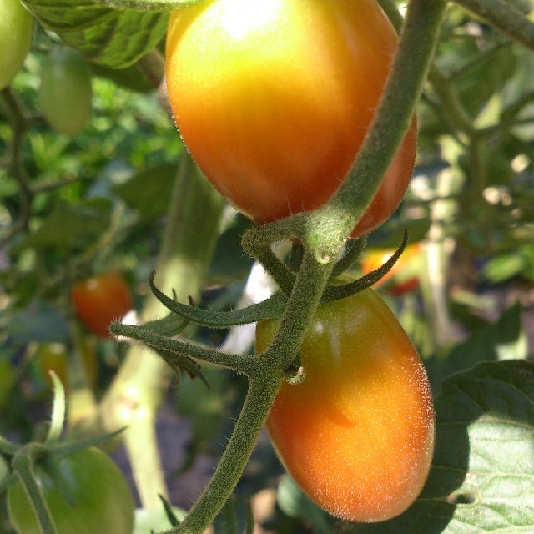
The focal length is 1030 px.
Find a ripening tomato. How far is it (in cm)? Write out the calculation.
Position in the image: (355, 411)
Endpoints: (345, 299), (366, 521)
Span in the image = sqrt((366 - 345)**2 + (521 - 299)**2) = 223 px
True span ~ 4.5 cm
Distance from the camera = focal length * true span / span in the image = 1030 * 4.5 / 223 = 20.8 cm
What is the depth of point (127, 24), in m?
0.221
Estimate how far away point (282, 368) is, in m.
0.189
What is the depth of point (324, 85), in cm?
18.8
